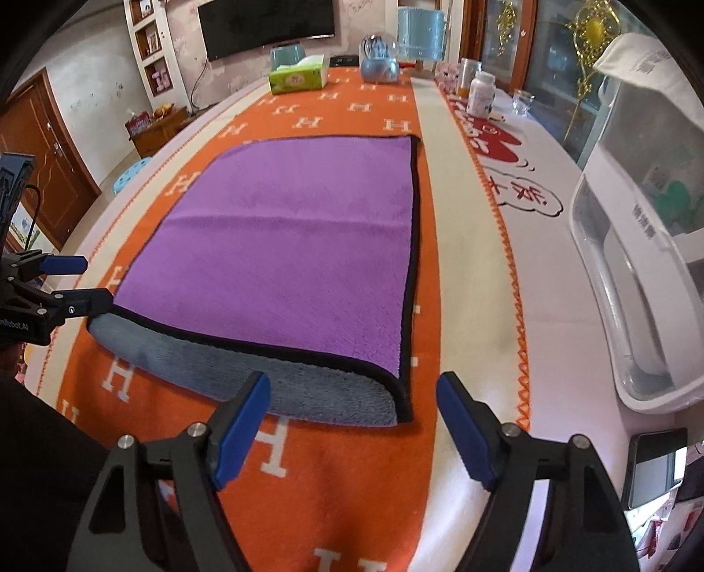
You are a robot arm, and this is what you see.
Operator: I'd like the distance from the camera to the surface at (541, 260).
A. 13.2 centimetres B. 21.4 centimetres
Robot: B
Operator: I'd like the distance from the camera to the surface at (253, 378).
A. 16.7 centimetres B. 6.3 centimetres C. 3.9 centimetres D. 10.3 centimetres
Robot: D
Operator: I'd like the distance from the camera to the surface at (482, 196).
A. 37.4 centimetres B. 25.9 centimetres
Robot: B
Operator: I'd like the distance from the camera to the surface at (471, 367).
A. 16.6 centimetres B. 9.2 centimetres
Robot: A
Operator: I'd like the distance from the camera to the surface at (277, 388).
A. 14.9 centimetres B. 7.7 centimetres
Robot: A
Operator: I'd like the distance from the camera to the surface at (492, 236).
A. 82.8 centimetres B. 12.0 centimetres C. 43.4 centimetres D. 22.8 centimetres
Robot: D
